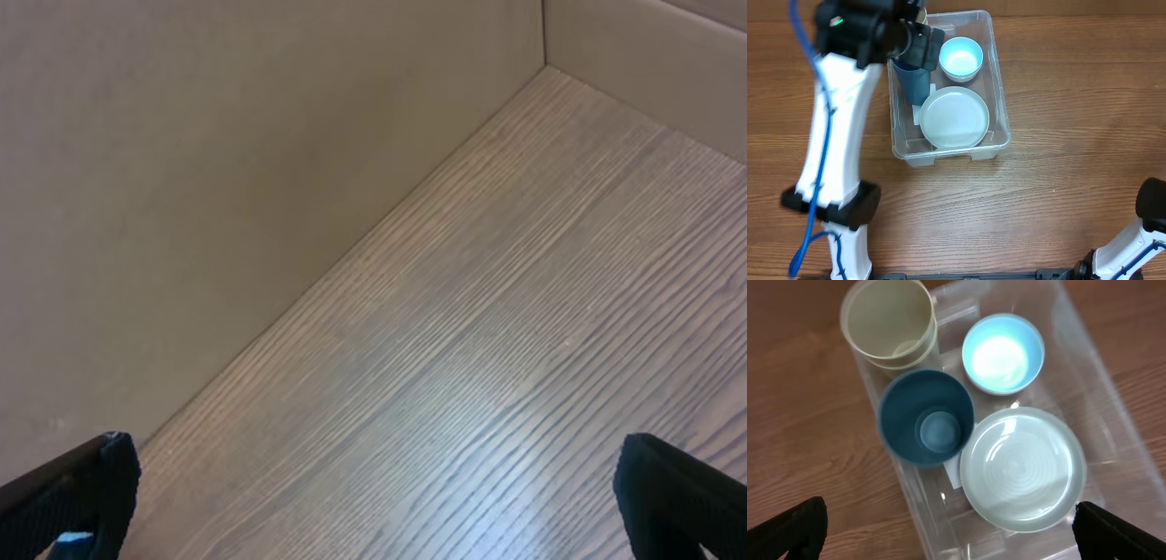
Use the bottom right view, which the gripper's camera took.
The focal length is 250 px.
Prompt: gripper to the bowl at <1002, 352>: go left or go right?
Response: Right

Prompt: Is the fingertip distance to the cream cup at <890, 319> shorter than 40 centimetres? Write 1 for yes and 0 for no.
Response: 1

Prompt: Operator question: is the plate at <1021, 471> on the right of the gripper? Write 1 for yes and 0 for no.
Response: 1

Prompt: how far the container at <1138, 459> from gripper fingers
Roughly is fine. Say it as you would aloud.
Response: Forty-three centimetres

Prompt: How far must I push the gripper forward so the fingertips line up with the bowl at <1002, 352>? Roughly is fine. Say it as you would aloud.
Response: Thirty-four centimetres

